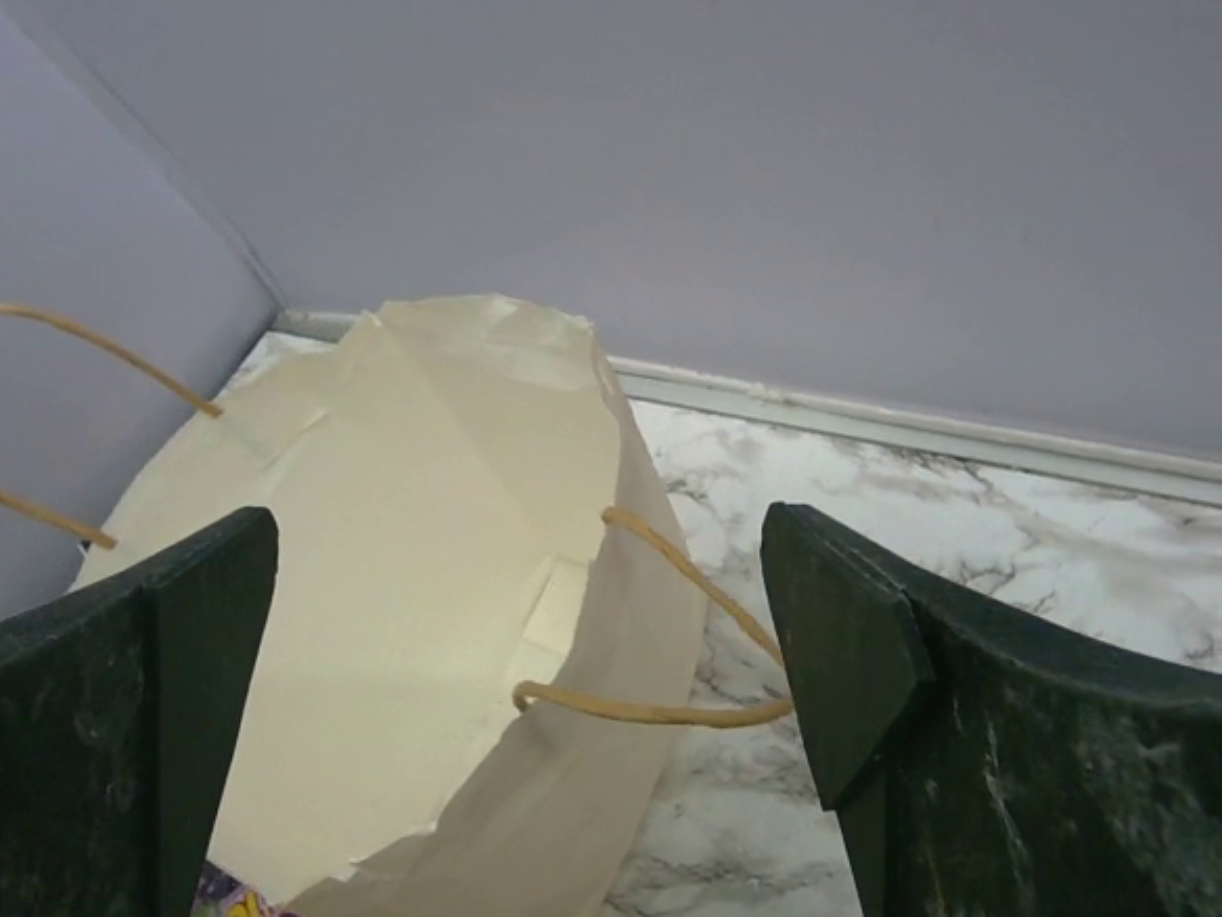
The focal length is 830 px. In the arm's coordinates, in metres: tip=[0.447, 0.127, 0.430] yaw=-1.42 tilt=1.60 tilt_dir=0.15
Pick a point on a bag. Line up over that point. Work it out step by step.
Bag: pixel (406, 604)
Going straight down, the gripper lands: below the picture
Error right in the picture ≈ -0.169 m
Error up in the picture ≈ 0.146 m
Picture right, in the arm's axes = (cos(yaw), sin(yaw)) = (cos(-1.42), sin(-1.42)) = (0.150, -0.989)
Picture up, in the arm's axes = (-sin(yaw), cos(yaw)) = (0.989, 0.150)
Move = error right * picture right + error up * picture up = -0.169 * (0.150, -0.989) + 0.146 * (0.989, 0.150) = (0.119, 0.189) m
Goal = tip + move = (0.447, 0.127) + (0.119, 0.189) = (0.566, 0.316) m
Length of the move = sqrt(0.119^2 + 0.189^2) = 0.223 m
Lined up to begin with (within 0.02 m)? 0.223 >= 0.02, so no
